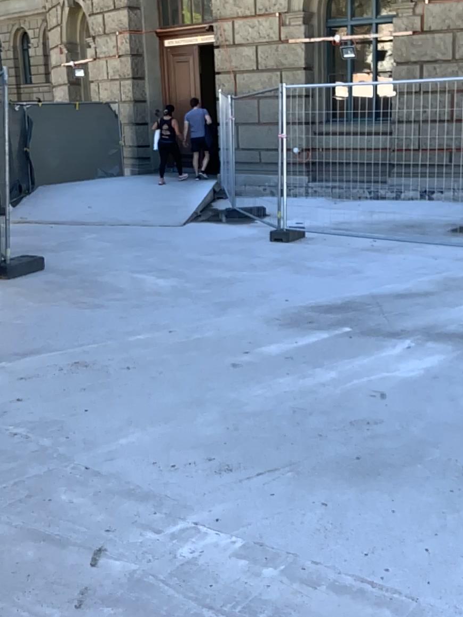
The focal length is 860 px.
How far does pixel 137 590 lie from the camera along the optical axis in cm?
264

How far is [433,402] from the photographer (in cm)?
440

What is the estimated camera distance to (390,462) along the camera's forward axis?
11.9 ft

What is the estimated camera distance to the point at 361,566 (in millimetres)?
2738

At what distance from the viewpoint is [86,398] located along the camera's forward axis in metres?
4.60

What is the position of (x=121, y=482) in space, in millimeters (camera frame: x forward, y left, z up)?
(3480, 439, -700)

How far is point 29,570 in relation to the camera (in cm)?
279

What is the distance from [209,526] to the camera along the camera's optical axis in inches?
121

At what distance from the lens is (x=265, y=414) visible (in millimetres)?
4304

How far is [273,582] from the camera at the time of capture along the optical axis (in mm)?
2657
